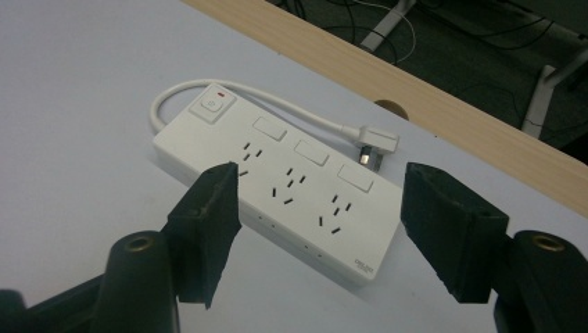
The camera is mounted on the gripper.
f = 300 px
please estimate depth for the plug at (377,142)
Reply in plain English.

Relative to the camera, the plug at (377,142) sits at a depth of 0.270 m.

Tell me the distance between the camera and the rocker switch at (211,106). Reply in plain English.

The rocker switch at (211,106) is at a depth of 0.276 m.

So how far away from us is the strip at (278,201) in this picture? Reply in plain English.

The image puts the strip at (278,201) at a depth of 0.242 m.

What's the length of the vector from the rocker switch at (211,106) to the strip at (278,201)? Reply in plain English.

The real-world distance between the rocker switch at (211,106) and the strip at (278,201) is approximately 0.110 m.

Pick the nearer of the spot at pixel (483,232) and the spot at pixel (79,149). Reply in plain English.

Between the spot at pixel (79,149) and the spot at pixel (483,232), the nearer to the camera turns out to be the spot at pixel (483,232).

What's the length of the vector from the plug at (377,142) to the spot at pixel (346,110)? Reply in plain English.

The direct distance between the plug at (377,142) and the spot at pixel (346,110) works out to 0.071 m.

